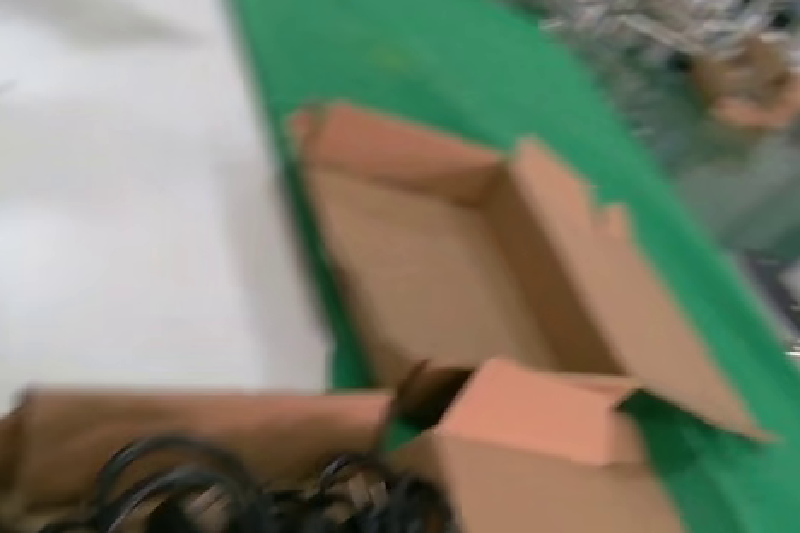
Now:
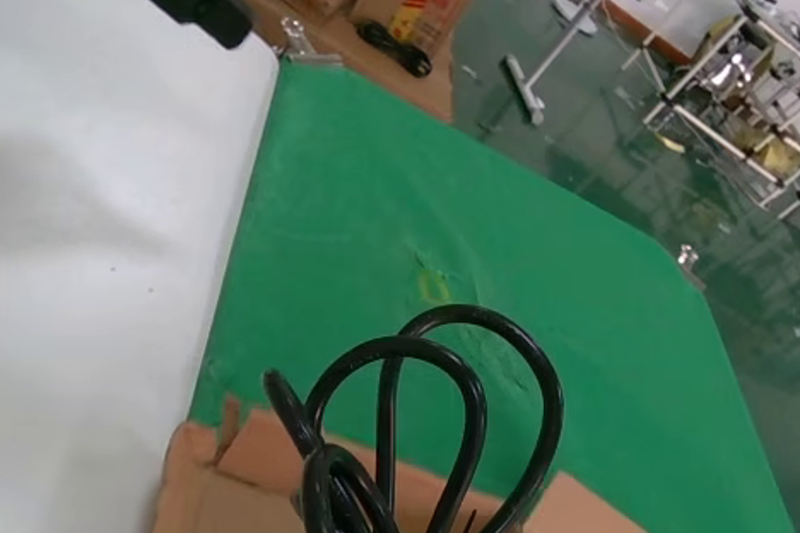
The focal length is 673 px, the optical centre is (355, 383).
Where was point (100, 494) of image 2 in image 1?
[249, 180]
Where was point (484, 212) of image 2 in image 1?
[398, 2]
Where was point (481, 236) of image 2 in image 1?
[403, 19]
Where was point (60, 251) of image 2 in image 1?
[136, 42]
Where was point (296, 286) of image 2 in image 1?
[299, 56]
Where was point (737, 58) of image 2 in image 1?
out of view
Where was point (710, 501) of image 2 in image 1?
[617, 179]
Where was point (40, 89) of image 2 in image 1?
out of view
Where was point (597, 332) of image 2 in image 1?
[507, 80]
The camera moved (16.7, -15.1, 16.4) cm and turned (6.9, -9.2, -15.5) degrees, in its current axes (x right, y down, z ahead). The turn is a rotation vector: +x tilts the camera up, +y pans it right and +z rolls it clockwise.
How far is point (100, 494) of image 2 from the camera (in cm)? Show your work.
In image 1: (249, 180)
Lens distortion: small
With the camera's turn undone = (249, 180) rotated by (-6.9, 9.2, 15.5) degrees = (403, 260)
Shift in x = 403 - 100 = 303 px
Pixels from centre = 403 - 355 = 48 px
Depth = (focal length * move right - pixels from centre * move ahead) / shift = (673 * 16.7 - 48 * 16.4) / 303 = (11239.1 - 787.2) / 303 = 10451.9 / 303 = 34.5 cm
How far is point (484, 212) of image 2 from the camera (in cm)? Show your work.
In image 1: (398, 2)
Lens distortion: small
With the camera's turn undone = (398, 2) rotated by (-6.9, 9.2, 15.5) degrees = (590, 130)
Shift in x = 590 - 484 = 106 px
Pixels from centre = 590 - 355 = 235 px
Depth = (focal length * move right - pixels from centre * move ahead) / shift = (673 * 16.7 - 235 * 16.4) / 106 = (11239.1 - 3854) / 106 = 7385.1 / 106 = 69.7 cm
